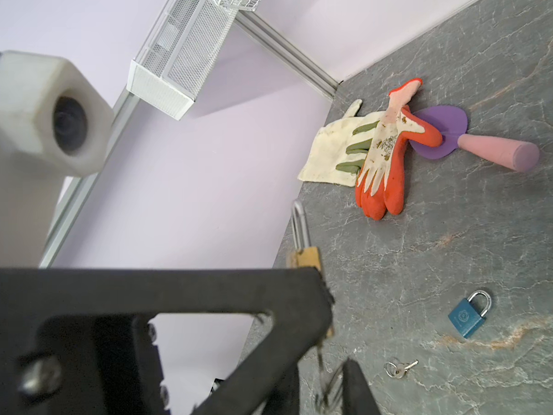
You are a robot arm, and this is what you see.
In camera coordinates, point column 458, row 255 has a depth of 30.3 centimetres.
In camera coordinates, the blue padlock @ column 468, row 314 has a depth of 26.3 centimetres.
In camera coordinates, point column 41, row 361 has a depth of 7.2 centimetres.
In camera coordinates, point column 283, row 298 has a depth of 8.1 centimetres.
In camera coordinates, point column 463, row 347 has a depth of 26.5 centimetres.
